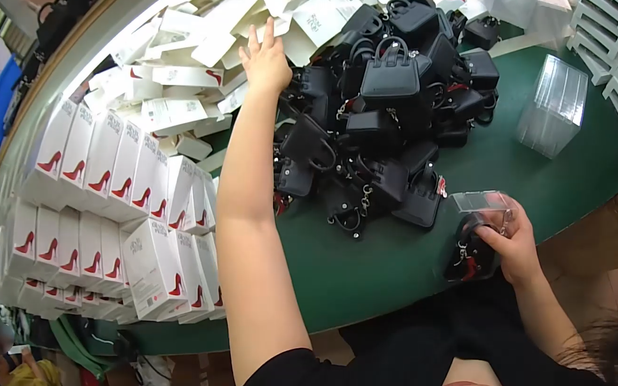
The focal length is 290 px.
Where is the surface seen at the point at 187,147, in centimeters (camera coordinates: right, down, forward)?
(-28.8, -10.0, 63.3)

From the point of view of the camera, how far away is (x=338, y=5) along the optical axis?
0.499 meters

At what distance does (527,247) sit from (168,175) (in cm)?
58.3

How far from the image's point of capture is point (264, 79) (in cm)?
40.5

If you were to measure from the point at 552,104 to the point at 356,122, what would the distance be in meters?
0.318

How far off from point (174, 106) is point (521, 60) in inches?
31.48

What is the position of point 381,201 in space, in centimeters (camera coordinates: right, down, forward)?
(12.6, 1.5, 49.8)

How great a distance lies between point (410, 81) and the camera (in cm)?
33.0

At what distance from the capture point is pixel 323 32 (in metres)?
0.518

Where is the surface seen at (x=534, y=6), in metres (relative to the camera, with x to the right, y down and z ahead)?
(0.467, -0.399, 0.381)

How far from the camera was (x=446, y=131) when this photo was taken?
0.472 m

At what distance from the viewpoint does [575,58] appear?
422 millimetres

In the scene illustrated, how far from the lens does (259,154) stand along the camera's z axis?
1.221ft

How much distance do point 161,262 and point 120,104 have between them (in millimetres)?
465

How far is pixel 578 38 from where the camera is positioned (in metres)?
0.369

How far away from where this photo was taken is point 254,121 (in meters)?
0.381

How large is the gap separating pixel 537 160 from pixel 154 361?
4.254 feet
